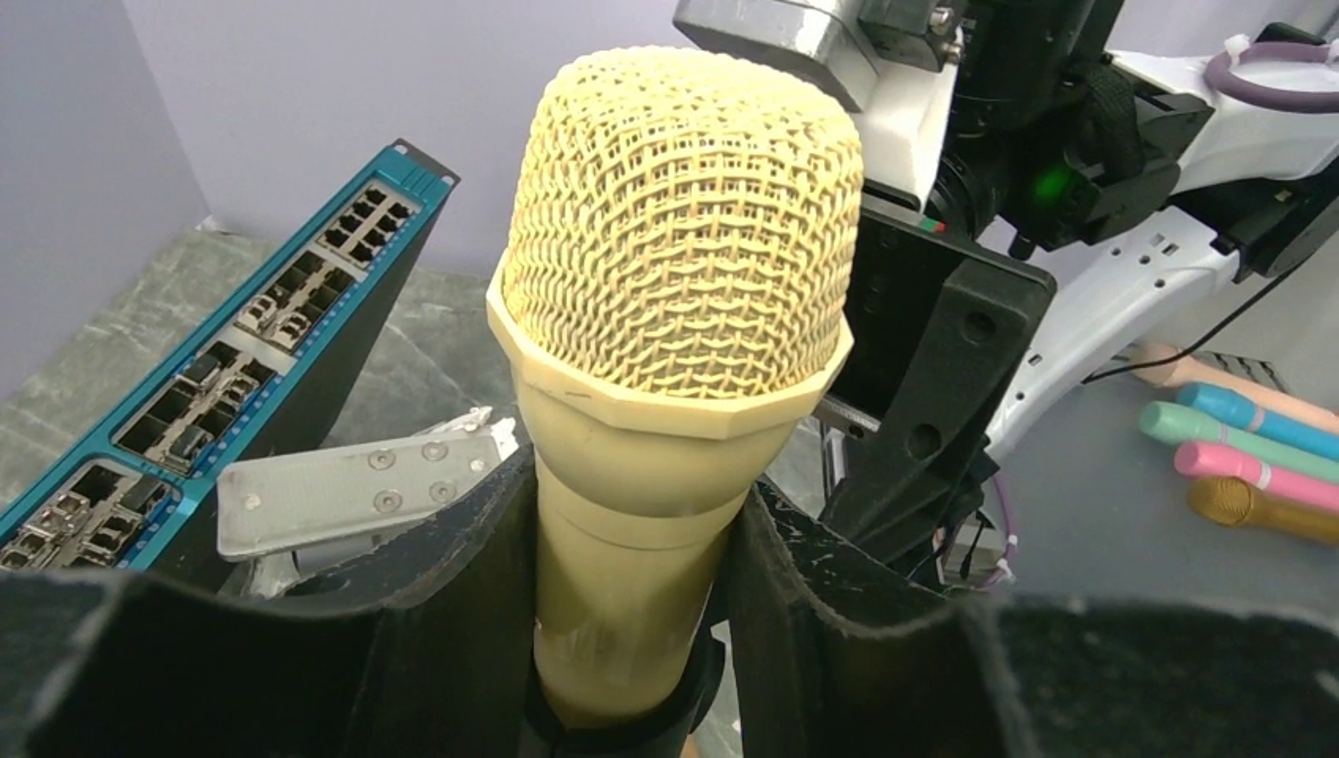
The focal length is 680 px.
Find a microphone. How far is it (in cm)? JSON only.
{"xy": [667, 291], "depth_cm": 7.3}
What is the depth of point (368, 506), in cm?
25.0
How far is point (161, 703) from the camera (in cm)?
3.5
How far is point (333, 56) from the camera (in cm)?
63.3
